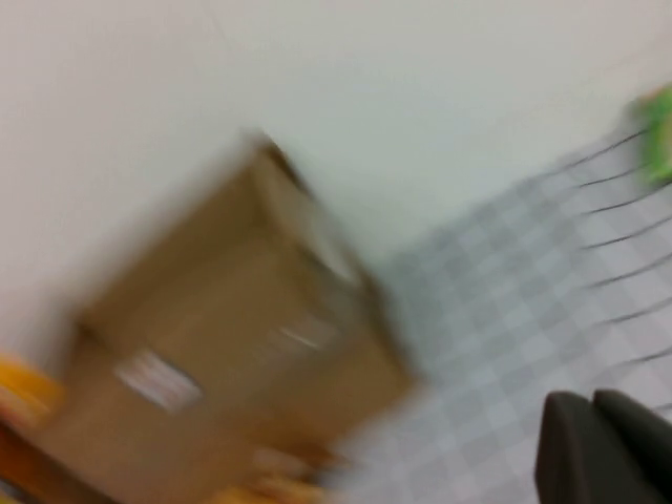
Is the blurred box at (231, 345) at less than 0.2 m from the camera? (Y/N)
N

Say the depth of pixel (531, 306). Answer in m. Answer in a sentence.
Along the camera's viewing axis, pixel (531, 306) is 0.473 m out.

Compute the depth of pixel (484, 132) in camera coordinates. Answer in m. Answer in a sentence.
Measured from the camera, pixel (484, 132) is 0.556 m away.

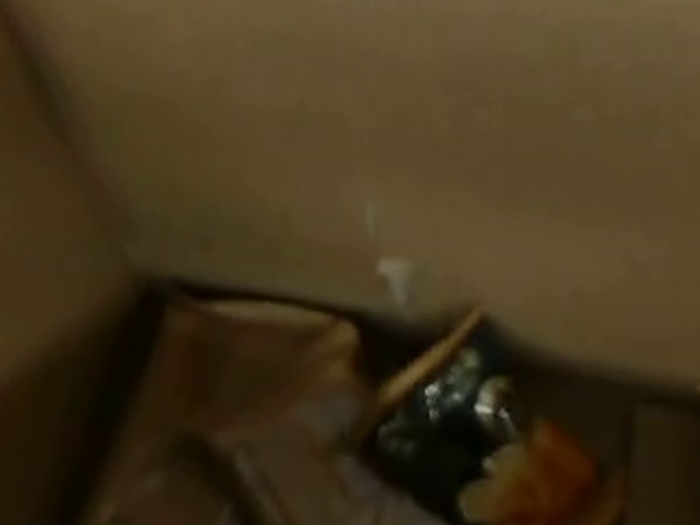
Is pixel (180, 503) at less than 0.9 m from the camera? (Y/N)
Y

Say the depth of pixel (401, 473). Answer in m. Answer in a sentence.
Along the camera's viewing axis, pixel (401, 473) is 0.381 m out.

Compute the depth of pixel (462, 442) in camera coordinates. Answer in m. Answer in a sentence.
Measured from the camera, pixel (462, 442) is 0.384 m away.

